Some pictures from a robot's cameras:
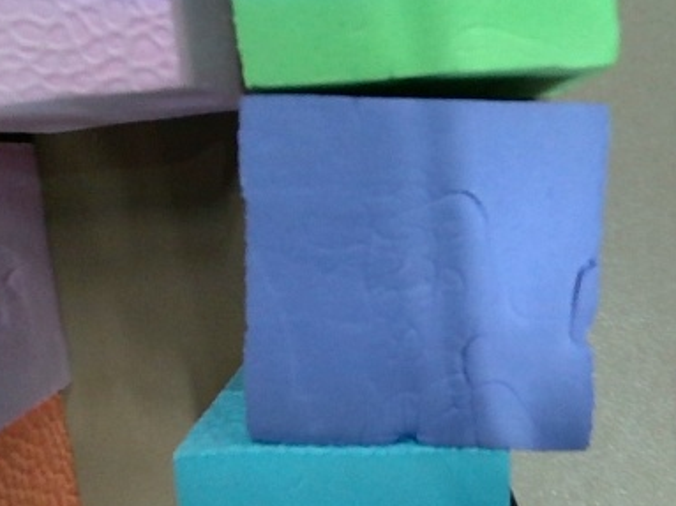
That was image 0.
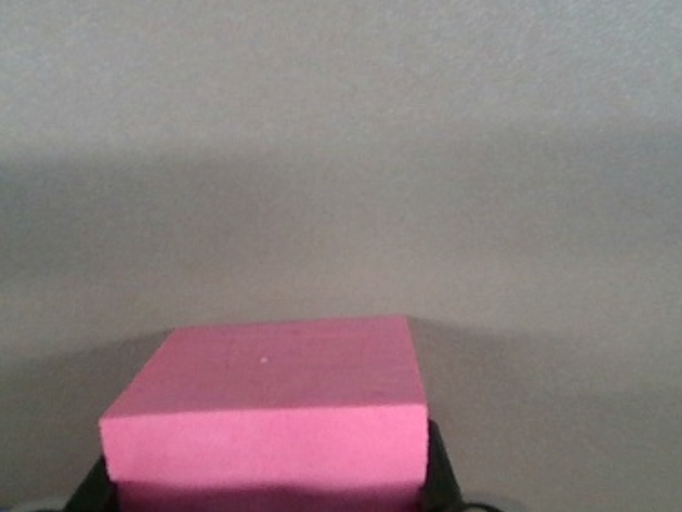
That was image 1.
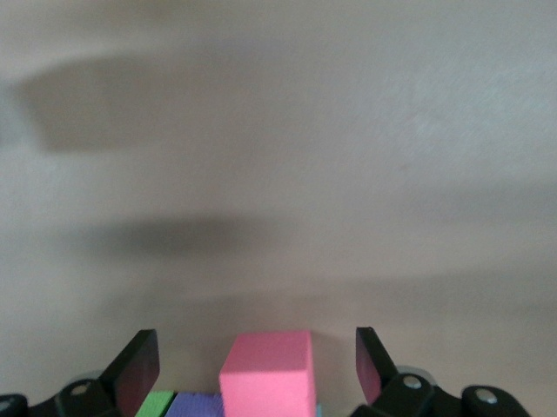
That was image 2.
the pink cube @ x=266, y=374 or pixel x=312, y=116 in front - The pink cube @ x=266, y=374
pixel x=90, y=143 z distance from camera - 27.5 cm
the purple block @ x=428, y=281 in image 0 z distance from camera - 11.0 cm
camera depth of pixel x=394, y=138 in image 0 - 10.7 cm
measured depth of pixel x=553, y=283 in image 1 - 18.2 cm
